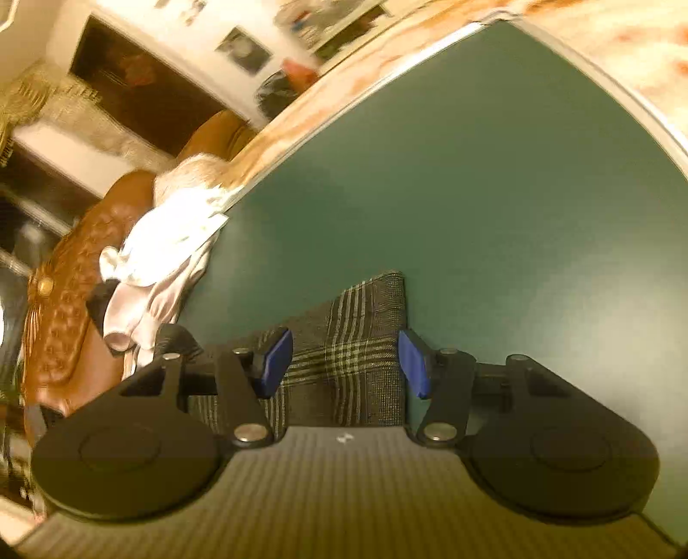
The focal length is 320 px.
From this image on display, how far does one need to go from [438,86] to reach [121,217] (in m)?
1.808

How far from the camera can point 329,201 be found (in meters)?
0.288

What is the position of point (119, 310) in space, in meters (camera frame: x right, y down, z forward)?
(-0.410, 0.085, 0.464)

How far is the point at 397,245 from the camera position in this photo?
7.98 inches

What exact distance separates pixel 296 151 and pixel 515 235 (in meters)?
0.332

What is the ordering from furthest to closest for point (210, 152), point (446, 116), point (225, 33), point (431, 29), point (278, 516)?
point (225, 33), point (210, 152), point (431, 29), point (446, 116), point (278, 516)

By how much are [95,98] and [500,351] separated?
3.181m

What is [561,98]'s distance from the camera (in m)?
0.157

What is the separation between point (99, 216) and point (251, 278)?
1710 millimetres

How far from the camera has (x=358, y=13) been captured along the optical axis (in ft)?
4.423

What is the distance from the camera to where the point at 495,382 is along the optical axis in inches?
3.14

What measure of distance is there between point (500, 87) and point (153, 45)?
8.357 feet

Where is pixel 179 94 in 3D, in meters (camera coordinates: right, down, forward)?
(-1.340, -1.334, 2.031)

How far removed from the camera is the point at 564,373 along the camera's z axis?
103 millimetres

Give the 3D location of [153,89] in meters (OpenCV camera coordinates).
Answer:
(-1.585, -1.408, 1.972)

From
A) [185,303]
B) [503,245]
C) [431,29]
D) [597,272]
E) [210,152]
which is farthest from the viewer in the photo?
[210,152]

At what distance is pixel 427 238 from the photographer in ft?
0.619

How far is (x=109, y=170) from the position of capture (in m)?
2.066

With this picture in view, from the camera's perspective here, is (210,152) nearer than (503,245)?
No

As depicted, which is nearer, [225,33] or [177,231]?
[177,231]

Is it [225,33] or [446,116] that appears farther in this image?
[225,33]

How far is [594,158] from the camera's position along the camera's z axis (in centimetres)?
12.8

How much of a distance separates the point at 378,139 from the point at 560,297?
21.8cm
